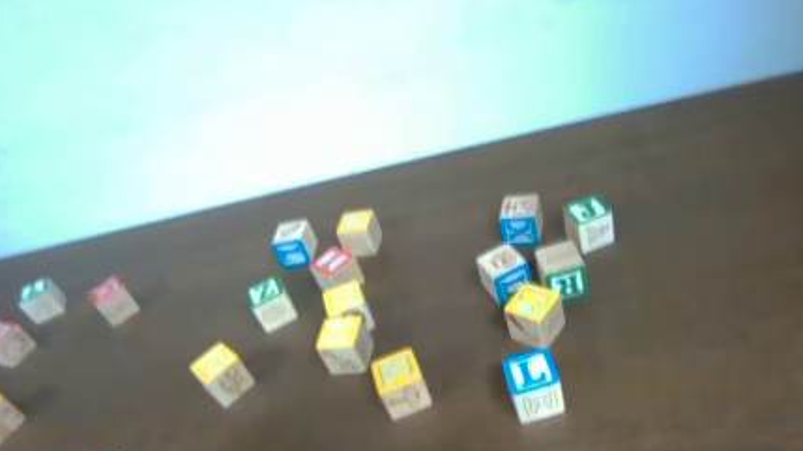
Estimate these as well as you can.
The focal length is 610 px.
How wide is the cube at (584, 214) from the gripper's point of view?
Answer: 39 mm
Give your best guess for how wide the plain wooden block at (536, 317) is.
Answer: 40 mm
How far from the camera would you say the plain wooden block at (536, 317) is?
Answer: 423 mm
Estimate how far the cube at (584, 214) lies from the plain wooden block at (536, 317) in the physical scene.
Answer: 119 mm
